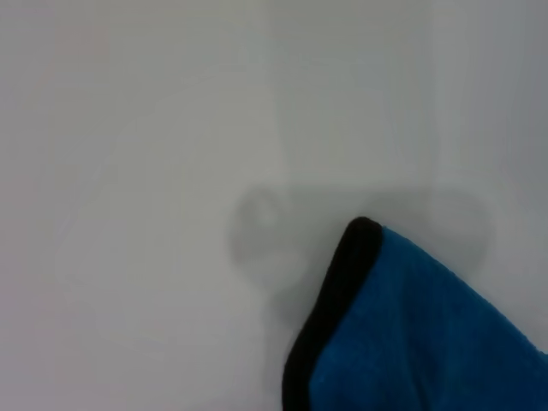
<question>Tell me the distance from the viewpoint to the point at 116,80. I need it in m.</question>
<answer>0.17 m</answer>
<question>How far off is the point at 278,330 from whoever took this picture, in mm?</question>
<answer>199 mm</answer>
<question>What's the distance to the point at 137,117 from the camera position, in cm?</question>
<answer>18 cm</answer>
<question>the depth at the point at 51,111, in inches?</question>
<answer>7 in</answer>
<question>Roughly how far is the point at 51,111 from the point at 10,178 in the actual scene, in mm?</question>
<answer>25 mm</answer>
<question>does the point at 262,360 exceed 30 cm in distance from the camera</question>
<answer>no</answer>
